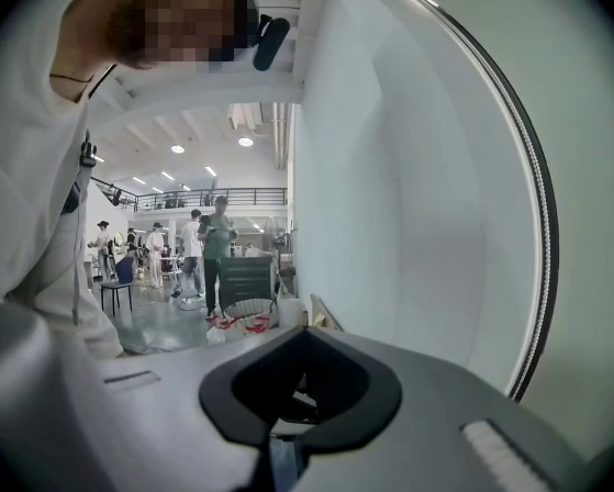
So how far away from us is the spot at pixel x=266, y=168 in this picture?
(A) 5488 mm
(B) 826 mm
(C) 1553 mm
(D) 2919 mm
A
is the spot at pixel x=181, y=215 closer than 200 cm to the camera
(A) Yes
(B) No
B
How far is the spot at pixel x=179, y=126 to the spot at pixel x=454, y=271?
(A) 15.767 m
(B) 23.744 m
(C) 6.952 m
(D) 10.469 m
C
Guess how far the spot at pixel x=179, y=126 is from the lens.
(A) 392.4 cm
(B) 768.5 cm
A
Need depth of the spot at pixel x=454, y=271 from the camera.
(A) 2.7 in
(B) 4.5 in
B
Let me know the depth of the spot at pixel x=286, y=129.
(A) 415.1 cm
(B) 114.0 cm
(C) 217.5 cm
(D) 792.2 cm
A
